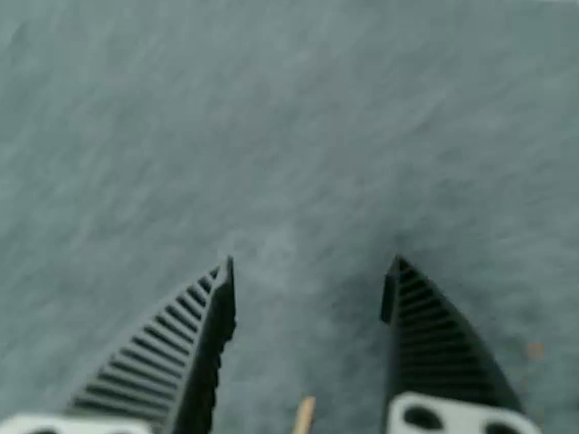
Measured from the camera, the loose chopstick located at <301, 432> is 0.244 m away.
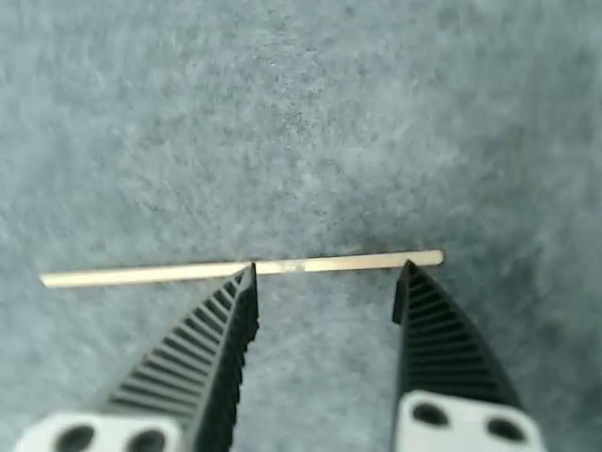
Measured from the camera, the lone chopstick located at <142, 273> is 0.187 m away.
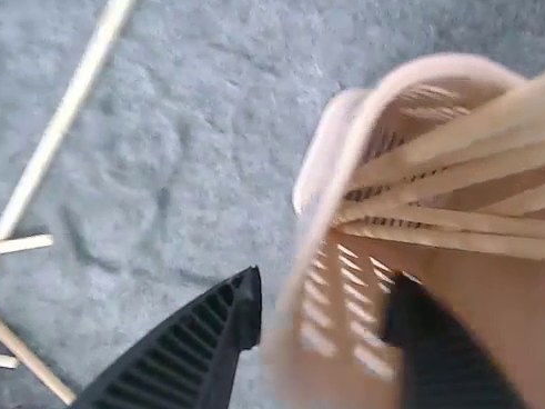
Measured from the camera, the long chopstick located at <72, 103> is 0.248 m away.
